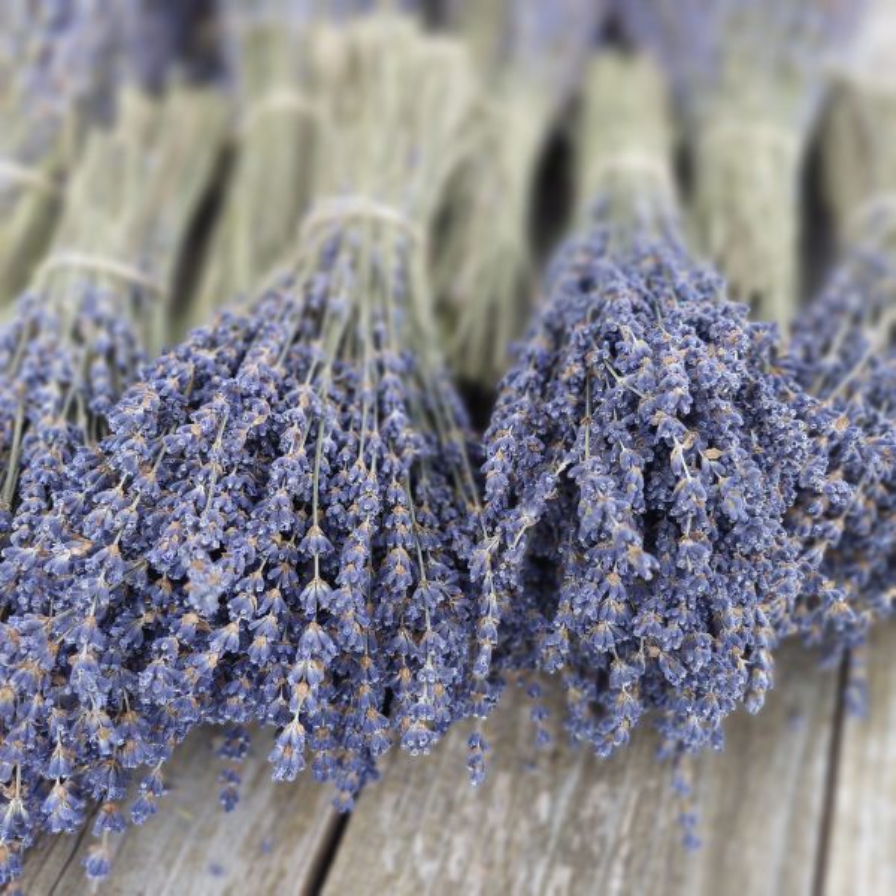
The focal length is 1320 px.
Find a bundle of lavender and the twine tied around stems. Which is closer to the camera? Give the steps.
Bundle of lavender: at (645, 468), depth ≈ 45.4 cm
Twine tied around stems: at (102, 269), depth ≈ 55.1 cm
Compare the depths: 45.4 < 55.1
Closer to the camera: bundle of lavender
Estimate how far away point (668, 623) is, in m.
0.437
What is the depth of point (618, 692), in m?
0.450
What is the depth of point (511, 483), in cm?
46.3
